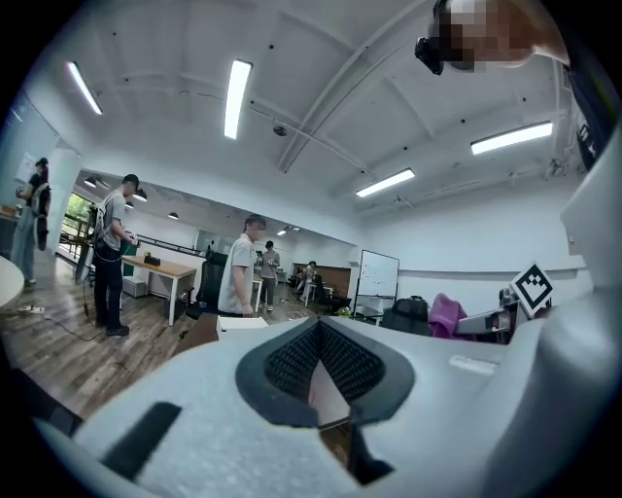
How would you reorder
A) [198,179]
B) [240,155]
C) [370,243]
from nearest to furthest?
[198,179]
[240,155]
[370,243]

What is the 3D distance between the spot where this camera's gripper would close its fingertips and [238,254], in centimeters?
120.1

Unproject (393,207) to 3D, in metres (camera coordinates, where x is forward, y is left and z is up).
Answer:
(3.548, -2.002, 1.005)

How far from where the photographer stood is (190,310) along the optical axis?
1.29 metres

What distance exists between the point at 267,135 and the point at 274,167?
2.722 feet

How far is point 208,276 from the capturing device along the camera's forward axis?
1.74m

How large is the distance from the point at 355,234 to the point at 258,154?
3.43 meters

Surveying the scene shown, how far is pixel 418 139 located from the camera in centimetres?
187.6

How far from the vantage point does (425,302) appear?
105.2cm

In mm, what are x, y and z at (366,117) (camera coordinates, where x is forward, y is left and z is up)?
(1805, -786, 2026)

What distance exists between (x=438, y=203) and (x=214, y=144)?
5.25m

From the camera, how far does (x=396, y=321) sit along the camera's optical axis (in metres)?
1.19

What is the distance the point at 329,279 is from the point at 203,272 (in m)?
4.17

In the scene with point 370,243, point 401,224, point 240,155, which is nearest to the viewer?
point 240,155

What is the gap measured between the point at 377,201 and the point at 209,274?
13.444 ft

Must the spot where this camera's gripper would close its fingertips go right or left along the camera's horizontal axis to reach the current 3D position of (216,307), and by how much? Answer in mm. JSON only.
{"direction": "left", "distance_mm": 1299}

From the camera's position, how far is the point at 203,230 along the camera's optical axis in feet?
14.46

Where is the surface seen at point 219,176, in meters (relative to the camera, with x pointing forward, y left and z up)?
(2.642, 2.092, 1.489)

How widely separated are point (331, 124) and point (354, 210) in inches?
105.17

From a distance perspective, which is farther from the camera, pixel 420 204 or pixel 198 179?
pixel 420 204

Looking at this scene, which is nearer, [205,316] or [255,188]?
[205,316]

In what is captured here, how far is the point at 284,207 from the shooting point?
10.938 ft

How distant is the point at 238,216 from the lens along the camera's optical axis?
502.8 centimetres

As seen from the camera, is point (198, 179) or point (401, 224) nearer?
point (198, 179)

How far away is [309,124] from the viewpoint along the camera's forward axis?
215.9cm

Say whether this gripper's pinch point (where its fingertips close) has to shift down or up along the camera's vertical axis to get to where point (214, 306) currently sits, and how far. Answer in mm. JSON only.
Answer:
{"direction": "down", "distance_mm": 736}

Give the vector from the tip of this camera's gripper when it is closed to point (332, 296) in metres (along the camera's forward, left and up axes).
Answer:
(4.024, -0.459, -1.412)
